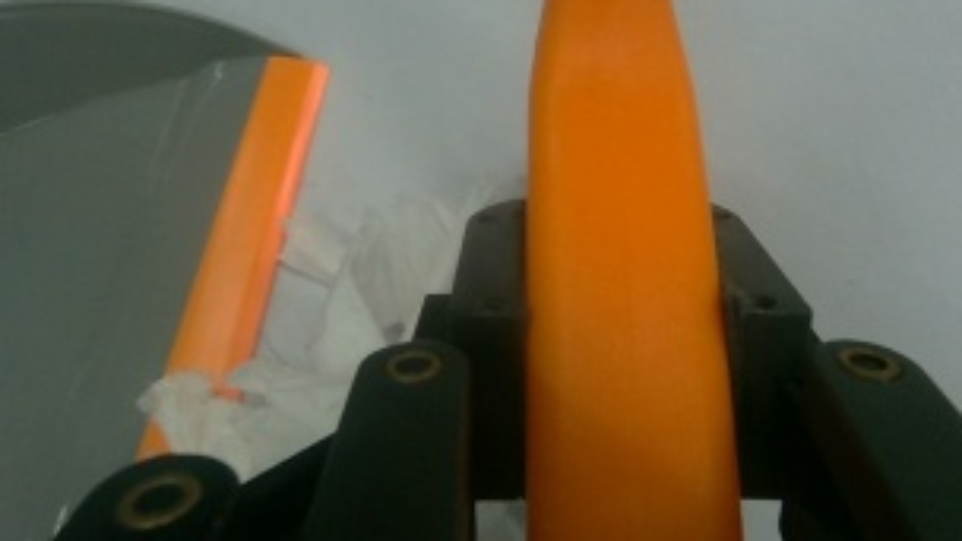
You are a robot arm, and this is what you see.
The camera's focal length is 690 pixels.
**Give me the longest visible dimension of the orange lip.
A) 32 millimetres B) 64 millimetres C) 45 millimetres D) 91 millimetres**
D

